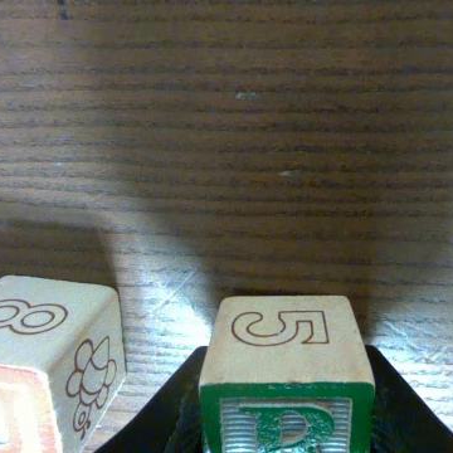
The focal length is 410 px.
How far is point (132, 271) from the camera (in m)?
0.098
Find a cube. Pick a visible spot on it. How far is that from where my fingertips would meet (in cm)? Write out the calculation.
Where the fingertips would meet: pixel (274, 371), depth ≈ 9.5 cm
Cube: pixel (285, 375), depth ≈ 7.1 cm
Ahead = object depth - fingertip depth = 7.1 - 9.5 = -2.4 cm
Right of the fingertips ≈ 0.2 cm
Down from the fingertips ≈ -0.8 cm
Straight-line distance = √(ahead² + right² + down²) = √((-2.4)² + 0.2² + (-0.8)²) = 2.5 cm
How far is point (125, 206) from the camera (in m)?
0.092
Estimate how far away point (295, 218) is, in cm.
8.9
